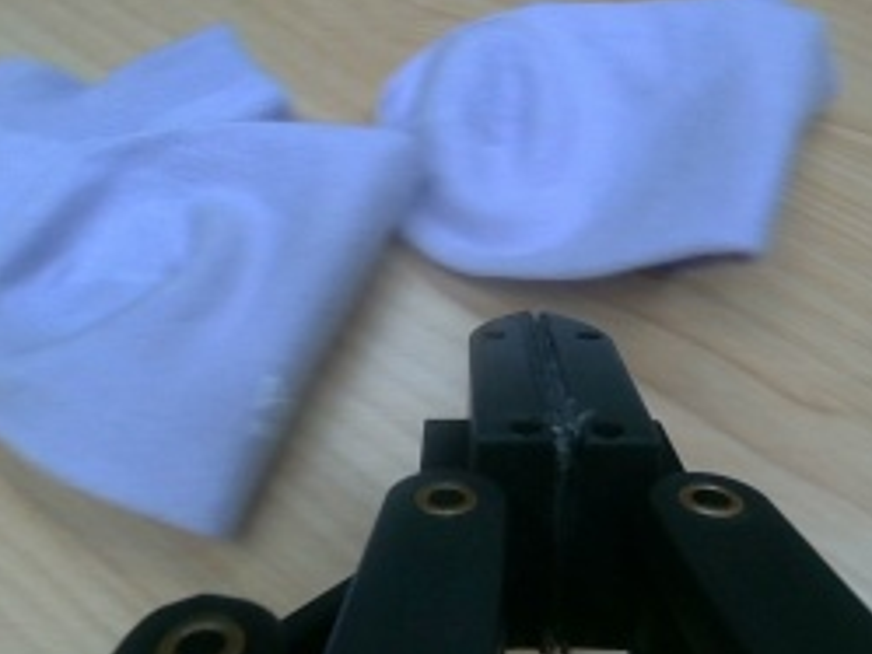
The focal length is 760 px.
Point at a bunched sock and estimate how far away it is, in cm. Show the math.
Pixel: (607, 127)
Opposite edges: (417, 152), (811, 121)
Span in pixels = √((811 − 417)² + (152 − 121)²) = 395 px
Physical span ≈ 8.1 cm
Distance = focal length × physical span / span in pixels = 760 × 8.1 / 395 = 15.6 cm
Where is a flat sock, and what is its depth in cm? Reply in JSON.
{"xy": [131, 295], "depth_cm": 15.0}
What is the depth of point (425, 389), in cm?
14.8
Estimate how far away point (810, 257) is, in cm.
17.2
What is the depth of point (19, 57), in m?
0.171
